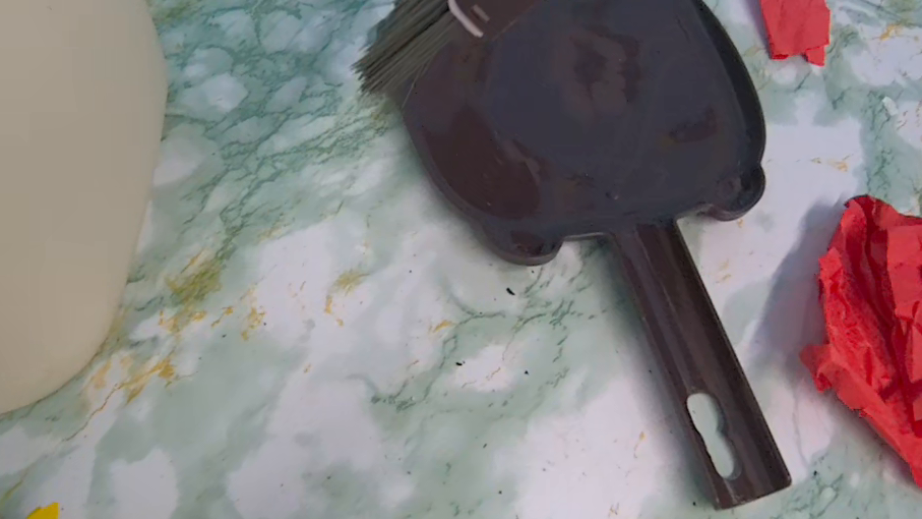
- How wide must the gripper open to fit around the dustpan handle, in mm?
= 29
